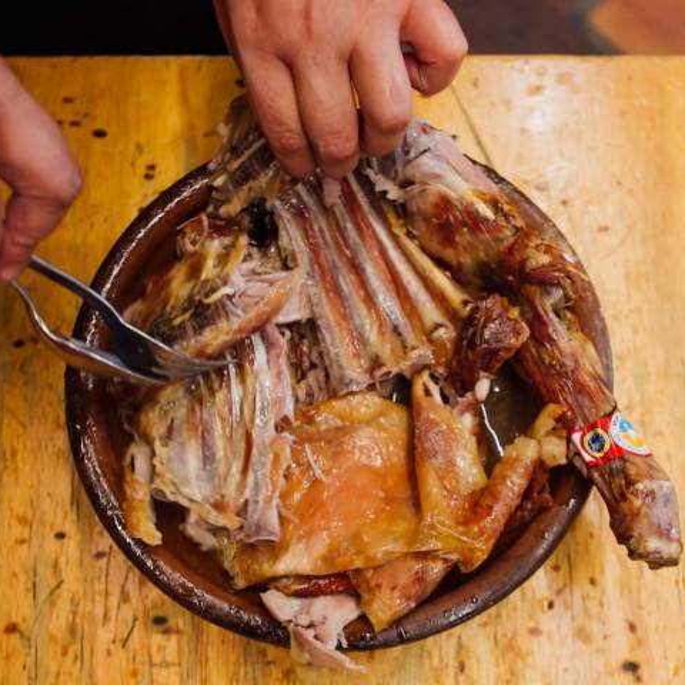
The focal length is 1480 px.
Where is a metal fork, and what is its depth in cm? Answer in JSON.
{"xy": [122, 333], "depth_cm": 70.7}
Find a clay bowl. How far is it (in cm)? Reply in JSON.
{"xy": [199, 565], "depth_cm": 73.2}
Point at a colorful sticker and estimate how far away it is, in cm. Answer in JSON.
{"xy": [608, 440], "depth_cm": 71.5}
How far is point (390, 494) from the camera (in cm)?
73.2
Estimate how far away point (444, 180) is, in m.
0.753
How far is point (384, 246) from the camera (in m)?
0.769
